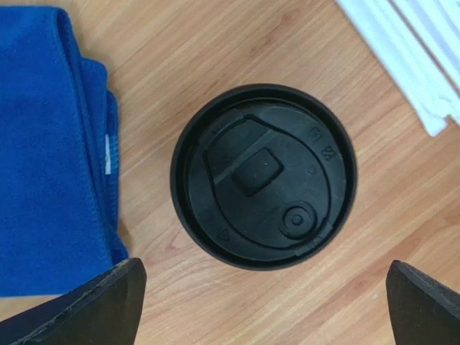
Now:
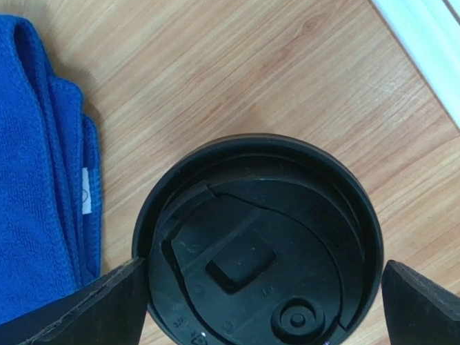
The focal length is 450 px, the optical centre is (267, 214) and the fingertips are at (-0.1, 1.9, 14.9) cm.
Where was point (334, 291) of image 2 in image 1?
[324, 197]
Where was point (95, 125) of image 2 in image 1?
[115, 98]
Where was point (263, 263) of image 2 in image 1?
[274, 173]
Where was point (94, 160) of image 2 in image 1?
[114, 128]
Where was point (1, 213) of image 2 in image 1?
[40, 168]
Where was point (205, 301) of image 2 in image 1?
[229, 203]
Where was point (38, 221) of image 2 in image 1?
[72, 175]
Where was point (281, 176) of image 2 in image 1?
[288, 107]
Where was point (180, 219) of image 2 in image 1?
[217, 134]
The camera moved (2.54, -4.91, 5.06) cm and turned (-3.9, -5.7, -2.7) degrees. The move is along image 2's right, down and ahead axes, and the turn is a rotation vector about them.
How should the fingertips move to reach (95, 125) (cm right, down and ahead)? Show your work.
In image 1: (115, 98)
Lens distortion: small
Without the rotation = (115, 98) rotated by (3.9, 5.7, 2.7) degrees = (167, 62)
Disparity in x = 167 − 95 = 72 px
Pixels from centre = 167 − 267 = -100 px
Depth = (focal length × move right − pixels from centre × move ahead) / disparity = (450 × 2.54 − (-100) × 5.06) / 72 = (1143 − (-506)) / 72 = 1649 / 72 = 22.9 cm
Right of the camera = (x − centre x) × depth / focal length = (95 − 267) × 22.9 / 450 = -8.8 cm
Down from the camera = (y − centre y) × depth / focal length = (125 − 214) × 22.9 / 450 = -4.5 cm
Offset = (right, down, depth) − fingertips = (-8.8, -4.5, 22.9) − (-0.1, 1.9, 14.9) = (-8.7, -6.4, 8.0) cm
Would closing now pinch that exact spot? no
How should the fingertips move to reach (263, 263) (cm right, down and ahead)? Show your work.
In image 1: (274, 173)
Lens distortion: small
Without the rotation = (274, 173) rotated by (3.9, 5.7, 2.7) degrees = (322, 143)
Disparity in y = 143 − 263 = -120 px
Pixels from centre = 143 − 214 = -71 px
Depth = (focal length × move down − pixels from centre × move ahead) / disparity = (450 × (-4.91) − (-71) × 5.06) / (-120) = (-2209.5 − (-359.26)) / (-120) = -1850.24 / (-120) = 15.4 cm
Right of the camera = (x − centre x) × depth / focal length = (263 − 267) × 15.4 / 450 = -0.1 cm
Down from the camera = (y − centre y) × depth / focal length = (263 − 214) × 15.4 / 450 = 1.7 cm
Offset = (right, down, depth) − fingertips = (-0.1, 1.7, 15.4) − (-0.1, 1.9, 14.9) = (0.0, -0.2, 0.5) cm
Would closing now pinch that exact spot? yes
